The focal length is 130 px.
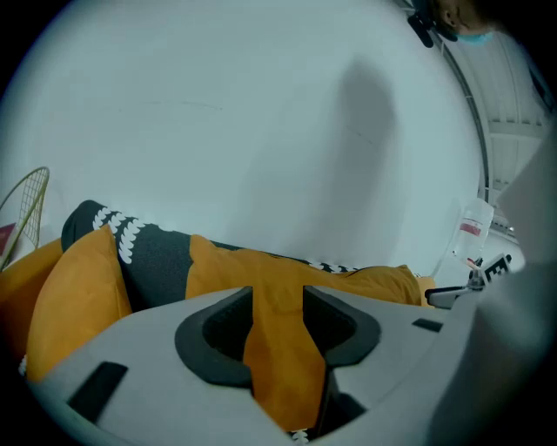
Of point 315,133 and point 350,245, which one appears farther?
point 350,245

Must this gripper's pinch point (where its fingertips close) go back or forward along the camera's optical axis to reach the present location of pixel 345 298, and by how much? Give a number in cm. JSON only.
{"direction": "back", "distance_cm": 3.2}

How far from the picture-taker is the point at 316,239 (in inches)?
13.30

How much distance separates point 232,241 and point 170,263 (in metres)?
0.147

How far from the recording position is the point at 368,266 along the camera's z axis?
16.10 inches

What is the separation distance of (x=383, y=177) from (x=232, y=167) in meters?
0.412

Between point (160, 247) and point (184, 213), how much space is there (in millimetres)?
92

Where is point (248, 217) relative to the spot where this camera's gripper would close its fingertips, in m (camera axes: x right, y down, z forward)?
(-0.078, -0.063, 0.183)

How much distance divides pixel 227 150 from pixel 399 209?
0.556 m

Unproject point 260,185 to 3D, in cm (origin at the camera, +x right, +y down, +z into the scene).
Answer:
(-4.1, -7.9, 27.8)

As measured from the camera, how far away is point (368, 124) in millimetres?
270

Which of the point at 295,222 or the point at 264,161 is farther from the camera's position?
the point at 295,222

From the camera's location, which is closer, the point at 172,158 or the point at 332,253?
the point at 172,158

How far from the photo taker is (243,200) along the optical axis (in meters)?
0.281

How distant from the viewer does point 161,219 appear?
10.03 inches

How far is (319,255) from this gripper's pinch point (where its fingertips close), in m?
0.269

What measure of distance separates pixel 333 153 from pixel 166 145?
386 millimetres

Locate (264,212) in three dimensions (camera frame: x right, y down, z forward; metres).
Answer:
(-0.035, -0.021, 0.296)

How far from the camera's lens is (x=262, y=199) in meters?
0.288

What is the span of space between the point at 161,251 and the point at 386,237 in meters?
0.652

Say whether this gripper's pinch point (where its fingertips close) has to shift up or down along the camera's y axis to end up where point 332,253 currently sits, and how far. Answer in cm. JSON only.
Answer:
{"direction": "down", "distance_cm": 4.1}

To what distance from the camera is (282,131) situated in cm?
25.1

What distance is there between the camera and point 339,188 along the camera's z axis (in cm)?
31.0

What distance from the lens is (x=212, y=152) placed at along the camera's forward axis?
241 mm

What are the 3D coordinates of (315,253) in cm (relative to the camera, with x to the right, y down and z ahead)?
(9.9, 8.7, 34.9)
